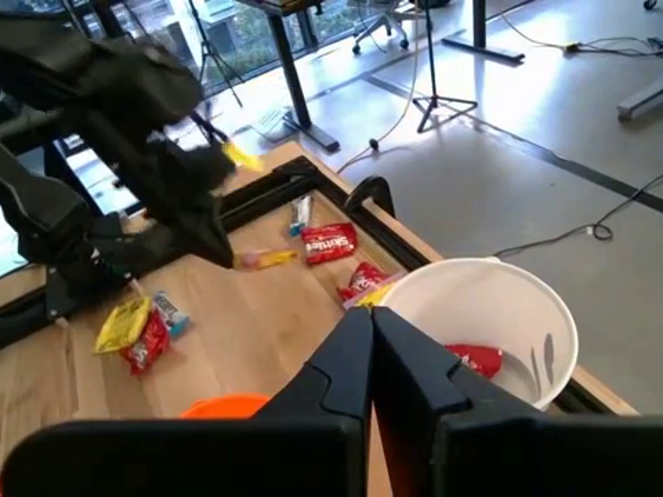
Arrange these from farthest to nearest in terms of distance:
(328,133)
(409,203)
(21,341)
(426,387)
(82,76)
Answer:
(328,133) → (409,203) → (21,341) → (82,76) → (426,387)

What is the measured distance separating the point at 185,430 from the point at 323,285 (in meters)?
0.525

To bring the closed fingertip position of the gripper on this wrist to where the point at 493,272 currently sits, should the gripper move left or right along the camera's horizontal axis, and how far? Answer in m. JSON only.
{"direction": "right", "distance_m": 0.124}

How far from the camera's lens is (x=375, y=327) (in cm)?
9.2

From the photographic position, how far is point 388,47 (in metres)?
3.579

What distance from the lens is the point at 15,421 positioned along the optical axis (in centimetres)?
50.9

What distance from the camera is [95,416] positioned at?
49.0 cm

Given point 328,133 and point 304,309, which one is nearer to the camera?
point 304,309

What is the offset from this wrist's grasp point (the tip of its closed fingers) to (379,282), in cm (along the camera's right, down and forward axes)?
(4.5, 2.1, 41.4)

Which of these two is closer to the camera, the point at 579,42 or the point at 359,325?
the point at 359,325

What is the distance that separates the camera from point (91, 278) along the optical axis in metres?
0.630

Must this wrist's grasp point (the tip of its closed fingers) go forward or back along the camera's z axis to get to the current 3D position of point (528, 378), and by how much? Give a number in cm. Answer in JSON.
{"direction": "forward", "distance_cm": 28.1}

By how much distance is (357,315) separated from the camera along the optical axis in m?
0.099

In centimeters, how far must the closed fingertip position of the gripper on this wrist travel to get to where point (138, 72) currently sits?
34.7

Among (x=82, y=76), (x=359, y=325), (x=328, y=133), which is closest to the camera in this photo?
(x=359, y=325)

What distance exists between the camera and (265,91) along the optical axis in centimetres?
339.4

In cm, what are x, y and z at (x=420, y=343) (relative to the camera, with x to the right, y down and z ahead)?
(1.7, 1.8, 8.4)

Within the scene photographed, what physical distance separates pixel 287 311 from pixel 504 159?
6.173ft

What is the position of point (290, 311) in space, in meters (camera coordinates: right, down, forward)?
(-0.049, 0.075, 0.540)

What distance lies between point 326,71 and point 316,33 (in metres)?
0.422

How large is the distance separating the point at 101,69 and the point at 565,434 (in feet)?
1.440

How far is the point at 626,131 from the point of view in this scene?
2.064 metres

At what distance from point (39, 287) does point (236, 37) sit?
3.295 metres

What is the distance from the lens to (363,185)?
63.6 cm

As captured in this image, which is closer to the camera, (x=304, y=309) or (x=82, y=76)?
(x=82, y=76)

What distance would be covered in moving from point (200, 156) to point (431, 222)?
1585 mm

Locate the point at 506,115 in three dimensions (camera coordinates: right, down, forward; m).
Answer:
(0.948, -0.723, 2.422)
